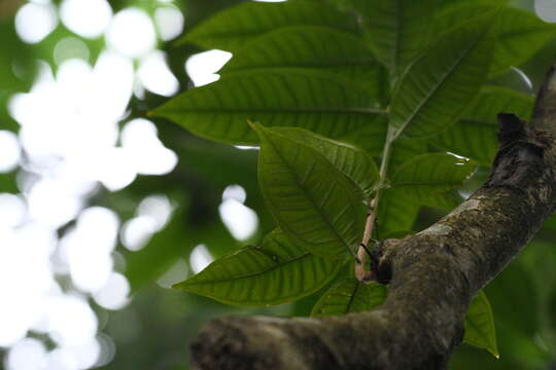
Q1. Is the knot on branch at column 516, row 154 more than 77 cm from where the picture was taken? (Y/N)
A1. N

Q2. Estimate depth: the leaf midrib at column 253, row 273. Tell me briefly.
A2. About 51.2 cm from the camera.

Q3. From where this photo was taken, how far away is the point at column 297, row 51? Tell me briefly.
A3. Approximately 62.5 cm.

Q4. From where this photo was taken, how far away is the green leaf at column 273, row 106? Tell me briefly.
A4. 57.9 cm or so.

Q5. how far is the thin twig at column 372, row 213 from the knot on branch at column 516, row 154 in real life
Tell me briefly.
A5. Estimated: 7.4 cm.

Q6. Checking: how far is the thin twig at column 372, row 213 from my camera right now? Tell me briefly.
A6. 51.5 cm or so.

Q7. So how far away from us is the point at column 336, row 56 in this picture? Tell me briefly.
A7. 63.4 cm, roughly.

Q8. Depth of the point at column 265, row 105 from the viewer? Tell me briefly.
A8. 57.8 cm, roughly.

